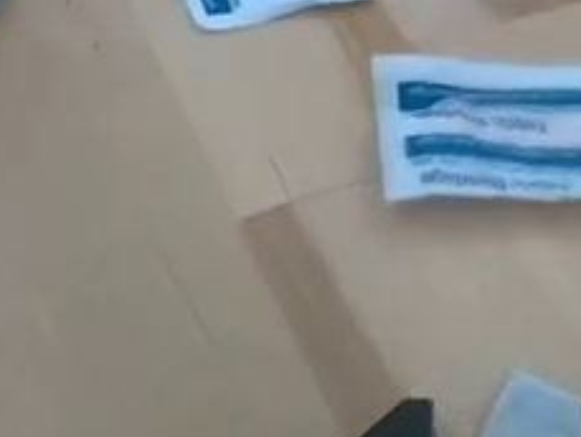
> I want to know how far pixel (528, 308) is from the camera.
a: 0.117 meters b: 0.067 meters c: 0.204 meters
a
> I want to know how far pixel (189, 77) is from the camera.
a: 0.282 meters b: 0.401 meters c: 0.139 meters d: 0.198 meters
c
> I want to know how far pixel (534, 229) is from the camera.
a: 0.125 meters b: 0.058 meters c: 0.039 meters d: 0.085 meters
a
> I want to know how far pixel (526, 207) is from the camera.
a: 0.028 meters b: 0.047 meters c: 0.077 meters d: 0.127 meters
d
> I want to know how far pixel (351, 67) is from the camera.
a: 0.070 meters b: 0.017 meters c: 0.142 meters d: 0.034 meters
c
